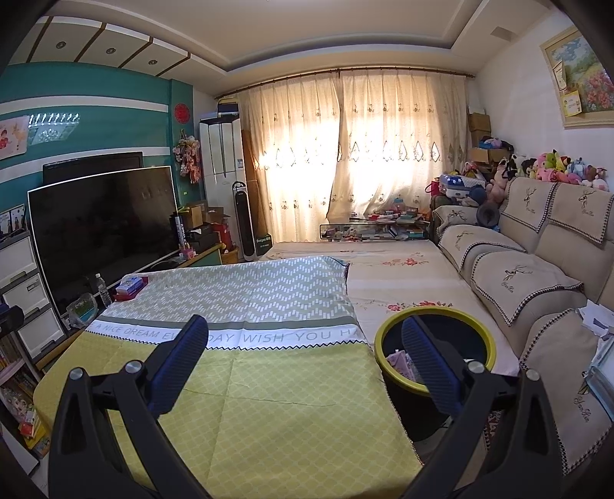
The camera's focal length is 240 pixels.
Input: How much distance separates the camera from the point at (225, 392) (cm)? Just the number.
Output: 25.3
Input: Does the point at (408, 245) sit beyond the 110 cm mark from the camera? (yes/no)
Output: yes
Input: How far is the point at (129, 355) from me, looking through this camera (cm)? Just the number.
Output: 30.3
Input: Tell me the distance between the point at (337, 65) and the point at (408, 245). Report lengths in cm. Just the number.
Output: 234.8
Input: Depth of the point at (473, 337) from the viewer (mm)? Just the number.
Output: 355
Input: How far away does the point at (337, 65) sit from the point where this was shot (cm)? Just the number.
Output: 223.7
